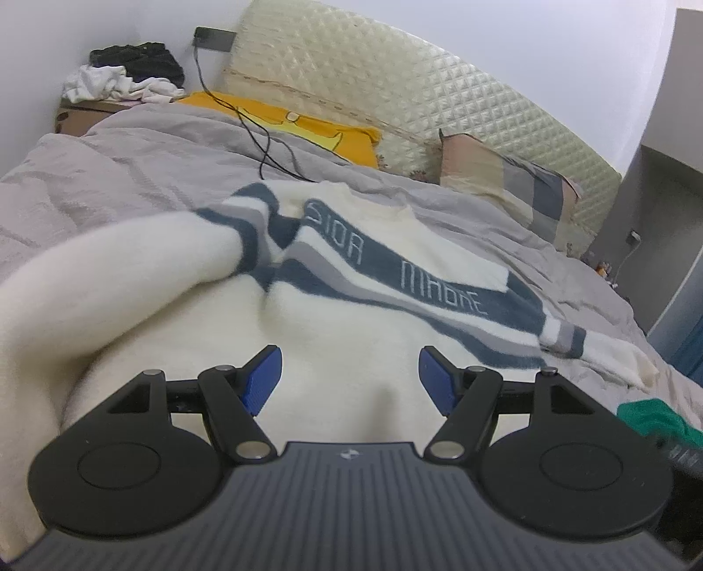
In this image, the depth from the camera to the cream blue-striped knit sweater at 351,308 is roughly 33 cm.
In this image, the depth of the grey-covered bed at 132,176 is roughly 39 cm.
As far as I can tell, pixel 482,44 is 94 cm from the camera.
